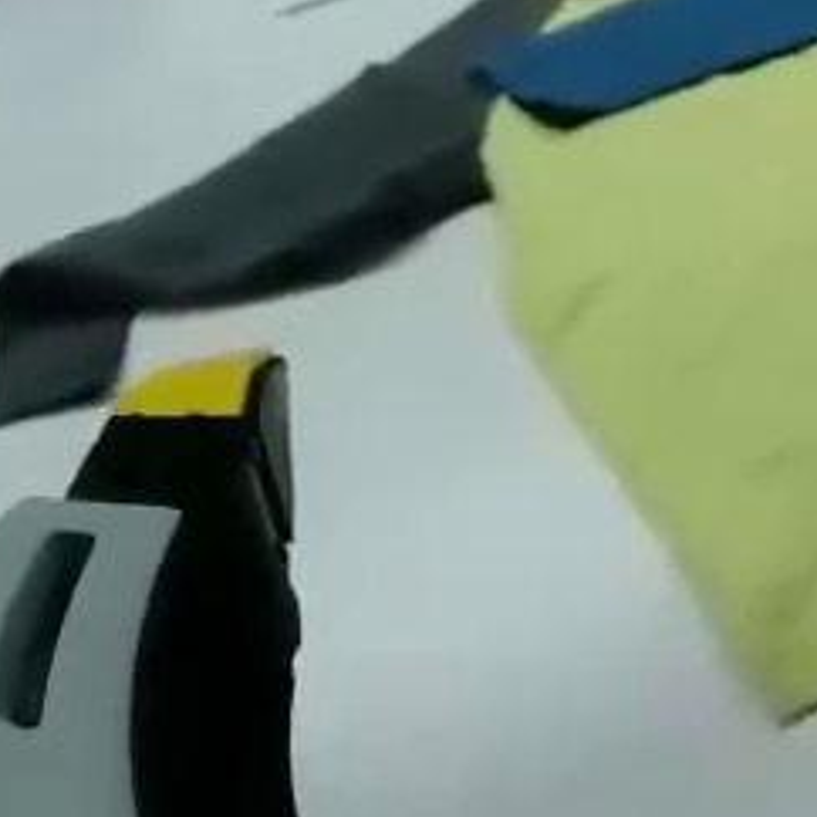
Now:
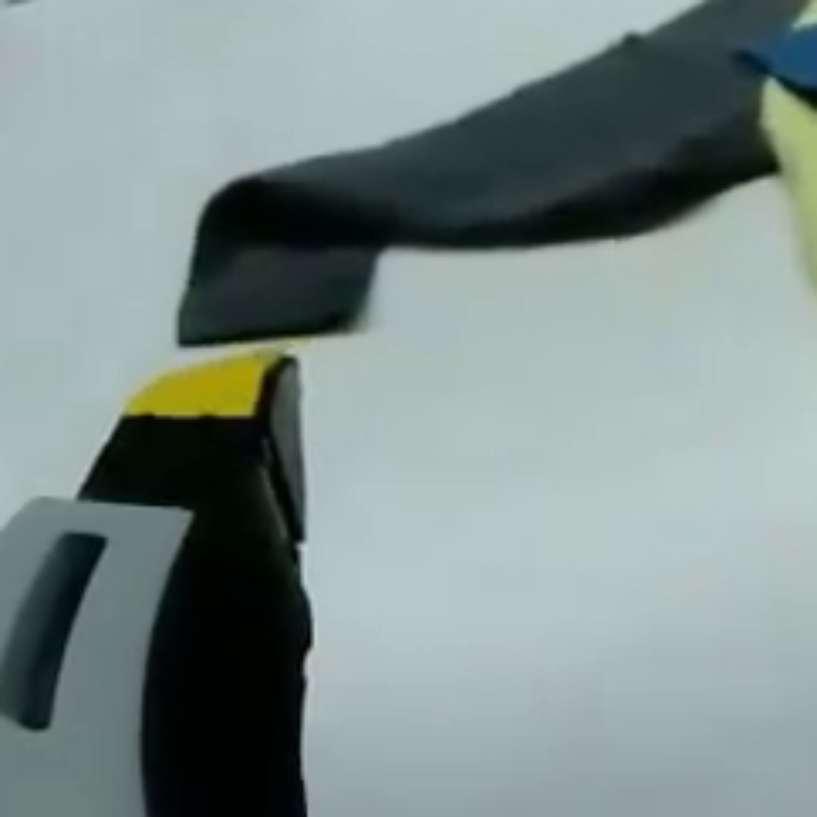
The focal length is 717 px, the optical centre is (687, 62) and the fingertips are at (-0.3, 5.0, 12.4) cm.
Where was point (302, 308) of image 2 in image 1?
[70, 382]
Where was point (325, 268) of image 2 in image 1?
[88, 341]
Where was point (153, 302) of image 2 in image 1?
out of view
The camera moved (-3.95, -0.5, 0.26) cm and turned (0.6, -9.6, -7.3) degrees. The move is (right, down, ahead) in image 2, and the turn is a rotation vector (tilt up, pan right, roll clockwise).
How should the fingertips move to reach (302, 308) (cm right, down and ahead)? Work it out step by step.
In image 1: (70, 382)
Lens distortion: too large to triangulate
Estimated depth: about 24.0 cm
Right of the camera: about -15.1 cm
Down from the camera: about 9.7 cm
From the fingertips = (right, down, depth) - fingertips = (-15.1, 9.7, 24.0) - (-0.3, 5.0, 12.4) = (-14.8, 4.7, 11.6) cm
Between the fingers? no
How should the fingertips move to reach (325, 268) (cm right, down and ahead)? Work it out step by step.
In image 1: (88, 341)
Lens distortion: too large to triangulate
Estimated depth: about 26.3 cm
Right of the camera: about -15.1 cm
Down from the camera: about 8.6 cm
From the fingertips = (right, down, depth) - fingertips = (-15.1, 8.6, 26.3) - (-0.3, 5.0, 12.4) = (-14.8, 3.6, 13.9) cm
Between the fingers? no
